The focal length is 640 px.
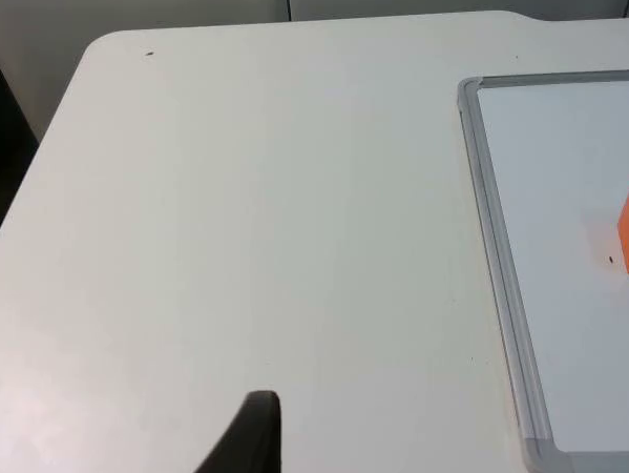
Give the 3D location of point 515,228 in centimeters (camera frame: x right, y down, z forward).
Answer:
(15.8, -0.6, 51.0)

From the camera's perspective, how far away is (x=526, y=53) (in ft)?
2.22

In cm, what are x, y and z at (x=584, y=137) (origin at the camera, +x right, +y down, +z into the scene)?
(23.7, -8.7, 57.4)

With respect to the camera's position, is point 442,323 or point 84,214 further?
point 84,214

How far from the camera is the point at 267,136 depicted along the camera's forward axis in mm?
618

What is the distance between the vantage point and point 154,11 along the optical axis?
2.703 feet

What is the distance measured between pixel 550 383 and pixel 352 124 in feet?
1.01

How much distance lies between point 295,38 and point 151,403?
1.502 feet

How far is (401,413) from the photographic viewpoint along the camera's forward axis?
1.370 ft

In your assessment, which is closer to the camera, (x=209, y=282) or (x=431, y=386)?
(x=431, y=386)

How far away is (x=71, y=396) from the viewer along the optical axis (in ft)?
1.44

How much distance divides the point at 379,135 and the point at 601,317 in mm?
258

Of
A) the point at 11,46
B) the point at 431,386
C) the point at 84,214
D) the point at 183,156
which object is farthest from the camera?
the point at 11,46

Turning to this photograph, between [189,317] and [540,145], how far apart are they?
336mm

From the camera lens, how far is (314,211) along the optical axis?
1.788 feet

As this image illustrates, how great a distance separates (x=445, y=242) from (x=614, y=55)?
0.31 metres

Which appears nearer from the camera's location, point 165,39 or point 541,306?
point 541,306

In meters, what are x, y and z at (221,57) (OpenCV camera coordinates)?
(-0.103, -0.198, 0.719)

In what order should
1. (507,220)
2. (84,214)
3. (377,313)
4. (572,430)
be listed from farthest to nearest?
(84,214), (507,220), (377,313), (572,430)

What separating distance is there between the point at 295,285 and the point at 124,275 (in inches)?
5.39

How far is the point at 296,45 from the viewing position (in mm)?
722

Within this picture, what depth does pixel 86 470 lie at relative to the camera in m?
0.40

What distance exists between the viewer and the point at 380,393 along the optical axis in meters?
0.43
